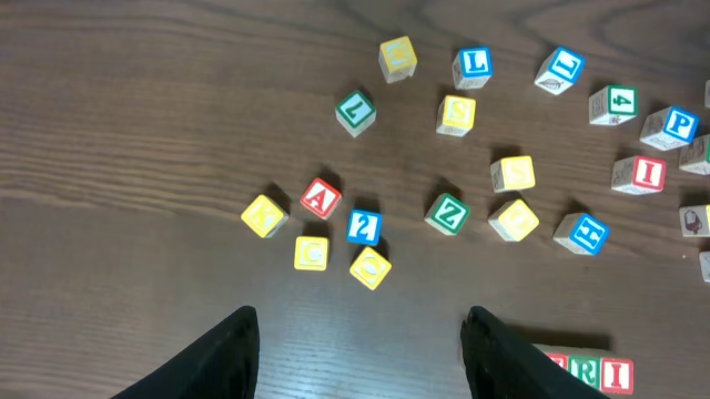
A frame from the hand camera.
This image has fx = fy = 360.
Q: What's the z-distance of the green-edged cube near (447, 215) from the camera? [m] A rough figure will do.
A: Somewhere near 0.34 metres.
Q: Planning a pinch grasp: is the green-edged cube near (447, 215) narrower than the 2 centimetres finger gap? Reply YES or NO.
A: NO.
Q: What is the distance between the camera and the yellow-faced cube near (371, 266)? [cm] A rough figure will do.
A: 34 centimetres.
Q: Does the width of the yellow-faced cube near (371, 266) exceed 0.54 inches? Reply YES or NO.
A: YES.
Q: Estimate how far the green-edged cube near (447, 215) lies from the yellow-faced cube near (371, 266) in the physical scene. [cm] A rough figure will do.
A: Just about 9 centimetres.
